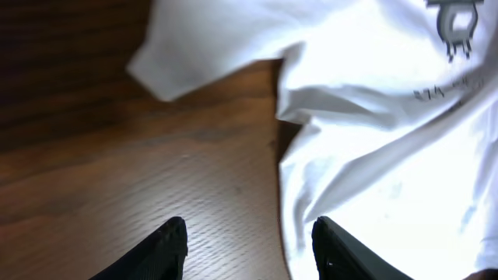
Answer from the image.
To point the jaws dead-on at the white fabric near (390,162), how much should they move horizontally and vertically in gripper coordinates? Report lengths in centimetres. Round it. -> Move the gripper 12cm to the right and 4cm down.
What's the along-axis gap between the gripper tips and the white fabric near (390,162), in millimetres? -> Approx. 119mm.
